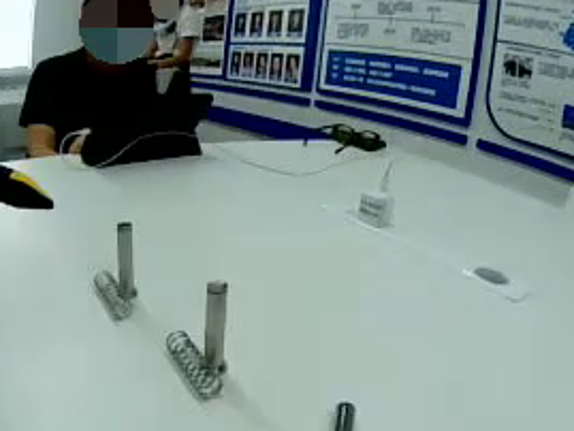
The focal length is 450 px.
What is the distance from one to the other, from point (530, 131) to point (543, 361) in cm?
200.8

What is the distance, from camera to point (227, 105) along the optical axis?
394.6cm

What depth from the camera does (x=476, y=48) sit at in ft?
6.869

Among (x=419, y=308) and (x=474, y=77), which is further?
(x=474, y=77)

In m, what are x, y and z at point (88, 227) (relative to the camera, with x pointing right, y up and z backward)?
(-0.212, -0.009, -0.447)

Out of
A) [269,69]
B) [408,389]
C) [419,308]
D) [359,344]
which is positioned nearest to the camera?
[408,389]

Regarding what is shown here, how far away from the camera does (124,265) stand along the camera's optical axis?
314 mm

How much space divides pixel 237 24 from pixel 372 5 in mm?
1489

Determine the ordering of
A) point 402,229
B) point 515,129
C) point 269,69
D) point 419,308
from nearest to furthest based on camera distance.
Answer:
point 419,308, point 402,229, point 515,129, point 269,69

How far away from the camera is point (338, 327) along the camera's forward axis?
31.8 centimetres

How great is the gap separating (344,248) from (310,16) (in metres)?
2.911

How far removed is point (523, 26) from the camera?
1860 mm

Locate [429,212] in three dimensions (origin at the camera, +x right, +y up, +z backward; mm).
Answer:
(217, 8, -658)

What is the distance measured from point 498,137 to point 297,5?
70.26 inches

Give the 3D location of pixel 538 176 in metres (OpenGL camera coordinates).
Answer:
(1.233, 0.218, -1.954)

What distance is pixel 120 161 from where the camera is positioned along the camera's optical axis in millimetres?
728

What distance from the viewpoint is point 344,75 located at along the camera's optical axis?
2840 mm

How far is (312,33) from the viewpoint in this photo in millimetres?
2992

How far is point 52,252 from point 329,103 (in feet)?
9.119

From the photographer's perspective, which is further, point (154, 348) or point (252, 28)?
point (252, 28)

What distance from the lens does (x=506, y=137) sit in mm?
2065

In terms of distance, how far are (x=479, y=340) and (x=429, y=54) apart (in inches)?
91.72
